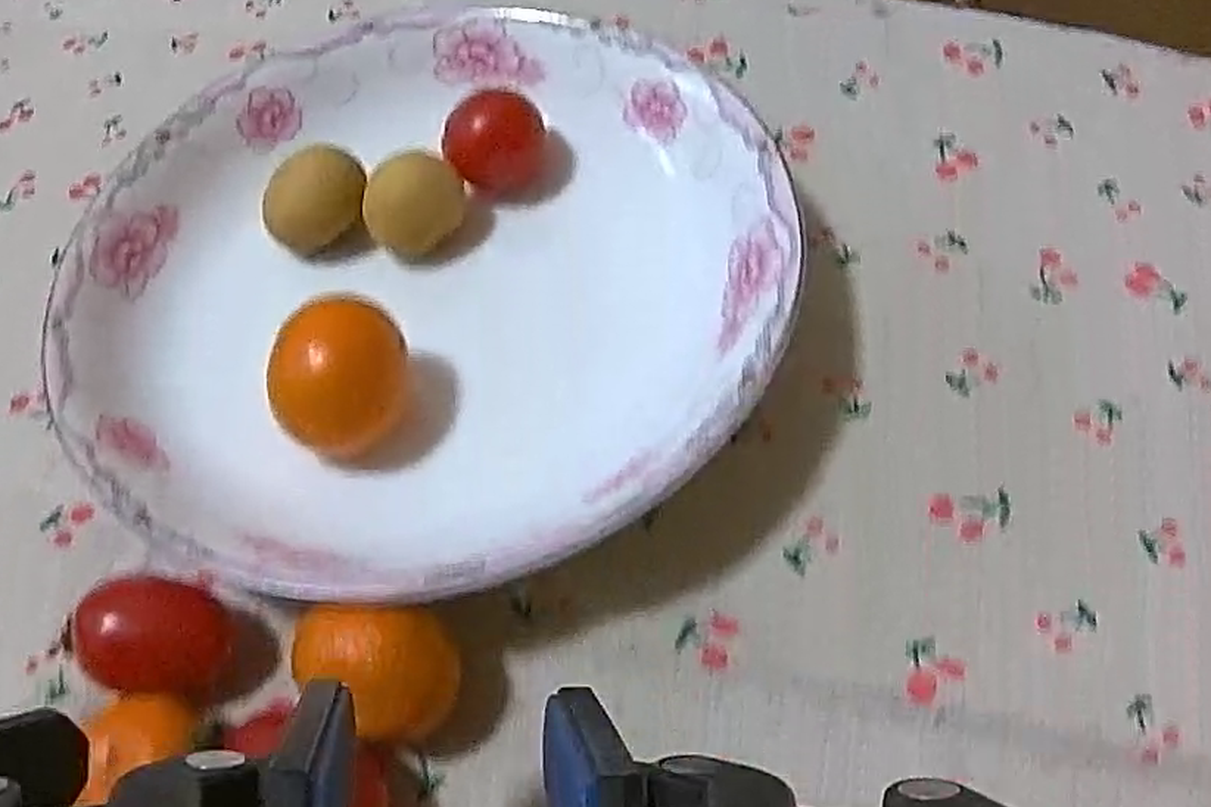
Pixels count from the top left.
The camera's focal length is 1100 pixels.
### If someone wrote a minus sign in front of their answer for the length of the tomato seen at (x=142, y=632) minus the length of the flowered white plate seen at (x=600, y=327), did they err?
no

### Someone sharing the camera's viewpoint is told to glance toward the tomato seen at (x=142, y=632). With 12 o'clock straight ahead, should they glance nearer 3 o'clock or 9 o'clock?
9 o'clock

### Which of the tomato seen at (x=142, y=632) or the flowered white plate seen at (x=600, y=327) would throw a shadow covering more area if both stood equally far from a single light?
the flowered white plate

